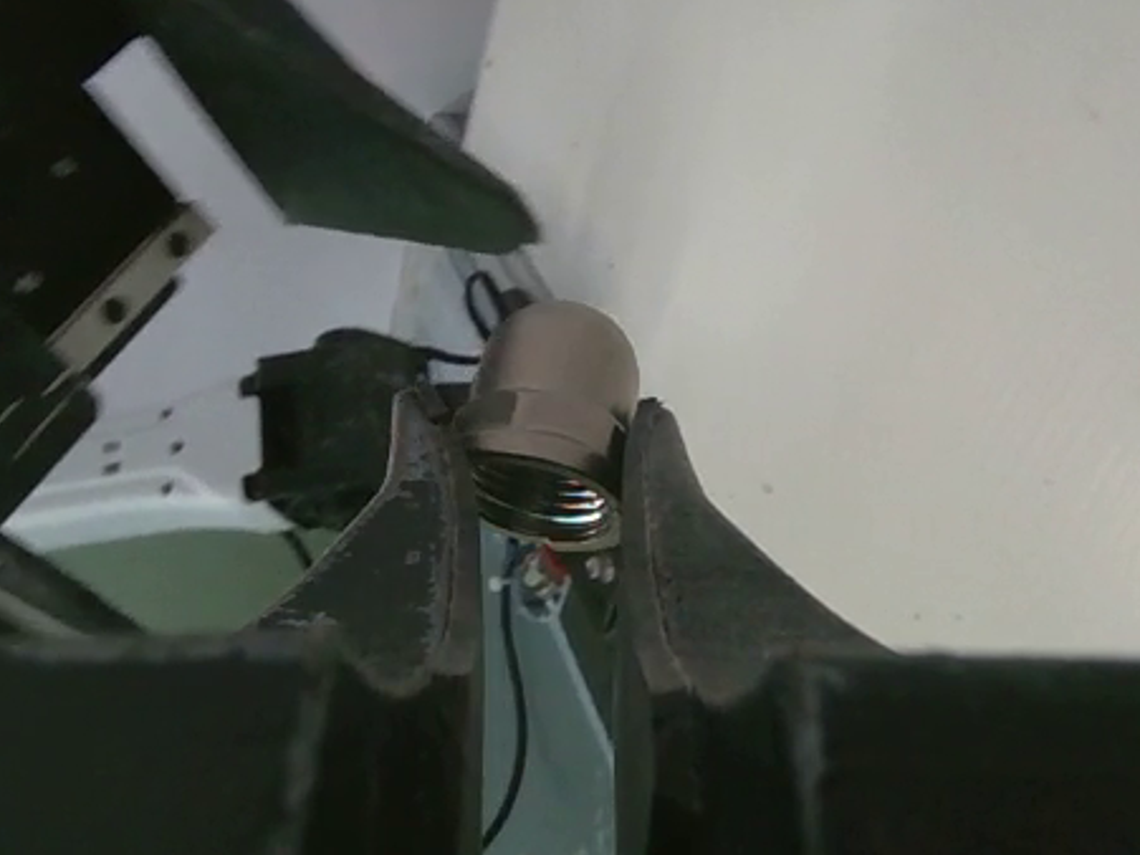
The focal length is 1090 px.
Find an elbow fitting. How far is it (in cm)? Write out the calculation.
Location: (552, 400)
Endpoints: (523, 537), (565, 301)
Apparent size = sqrt((565 - 523)^2 + (537 - 301)^2) = 240 px
Actual size ≈ 3.1 cm
Distance = focal length * actual size / apparent size = 1090 * 3.1 / 240 = 14.1 cm
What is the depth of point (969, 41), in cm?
31.4
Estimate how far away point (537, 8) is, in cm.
61.3
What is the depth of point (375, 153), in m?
0.201
